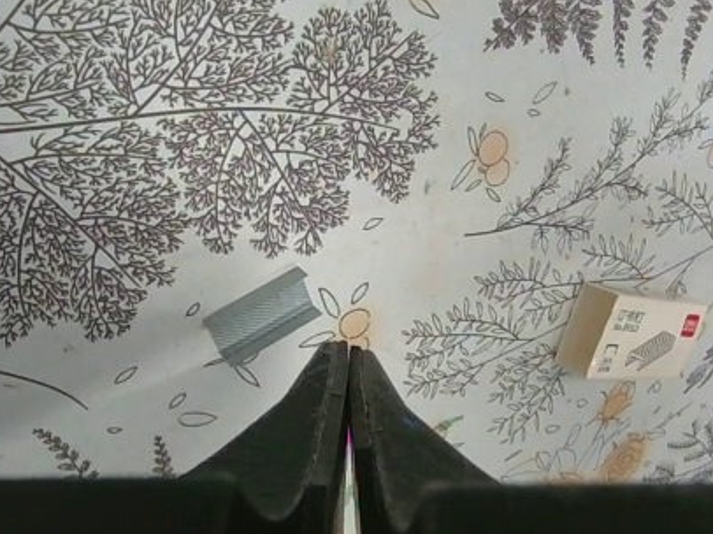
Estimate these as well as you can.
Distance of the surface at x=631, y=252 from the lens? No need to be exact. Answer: 24 centimeters
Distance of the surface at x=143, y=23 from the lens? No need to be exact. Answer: 13 centimeters
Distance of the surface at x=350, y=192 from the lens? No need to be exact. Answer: 17 centimeters
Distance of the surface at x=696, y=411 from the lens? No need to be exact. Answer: 31 centimeters
